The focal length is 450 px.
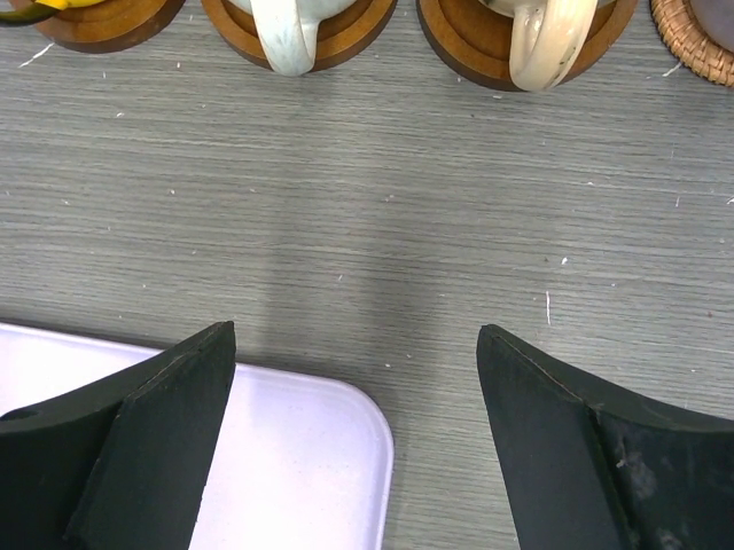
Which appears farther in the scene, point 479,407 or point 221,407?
point 479,407

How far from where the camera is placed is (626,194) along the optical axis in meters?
0.22

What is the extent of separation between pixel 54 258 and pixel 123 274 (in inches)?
1.63

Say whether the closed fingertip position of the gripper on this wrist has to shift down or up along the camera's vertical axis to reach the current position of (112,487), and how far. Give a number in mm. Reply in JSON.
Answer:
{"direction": "down", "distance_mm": 18}

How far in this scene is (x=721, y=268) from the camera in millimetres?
219

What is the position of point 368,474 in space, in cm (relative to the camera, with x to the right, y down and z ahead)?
(0.4, 9.7, 22.4)

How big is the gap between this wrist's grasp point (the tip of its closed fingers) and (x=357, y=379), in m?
0.09

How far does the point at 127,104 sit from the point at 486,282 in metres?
0.22

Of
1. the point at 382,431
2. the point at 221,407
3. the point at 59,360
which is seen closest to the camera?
the point at 221,407

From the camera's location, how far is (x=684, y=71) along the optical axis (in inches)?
8.83

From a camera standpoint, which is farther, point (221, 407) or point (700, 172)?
point (700, 172)

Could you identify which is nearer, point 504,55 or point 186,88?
point 504,55

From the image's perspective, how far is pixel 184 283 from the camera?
239mm

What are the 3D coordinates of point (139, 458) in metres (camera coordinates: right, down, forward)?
(-0.043, 0.035, 0.087)

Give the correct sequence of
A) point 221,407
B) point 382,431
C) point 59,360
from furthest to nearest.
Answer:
point 59,360, point 382,431, point 221,407

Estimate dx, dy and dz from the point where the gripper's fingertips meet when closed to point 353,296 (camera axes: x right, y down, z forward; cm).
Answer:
(-0.1, -1.0, 8.3)

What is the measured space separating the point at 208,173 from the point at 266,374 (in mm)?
111

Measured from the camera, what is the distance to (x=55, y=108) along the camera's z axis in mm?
249

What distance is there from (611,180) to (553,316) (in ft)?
0.25

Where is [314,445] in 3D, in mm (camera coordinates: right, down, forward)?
(-23, 84, 228)

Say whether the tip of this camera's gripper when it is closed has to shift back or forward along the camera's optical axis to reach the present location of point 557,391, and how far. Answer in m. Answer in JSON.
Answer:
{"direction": "back", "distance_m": 0.060}

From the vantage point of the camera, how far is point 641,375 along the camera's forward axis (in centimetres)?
21.9

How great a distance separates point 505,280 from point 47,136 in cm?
26.1

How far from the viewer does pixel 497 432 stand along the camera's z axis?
130 mm

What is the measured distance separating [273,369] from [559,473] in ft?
0.54

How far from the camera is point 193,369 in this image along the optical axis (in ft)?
0.38

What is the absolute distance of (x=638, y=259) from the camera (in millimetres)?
222
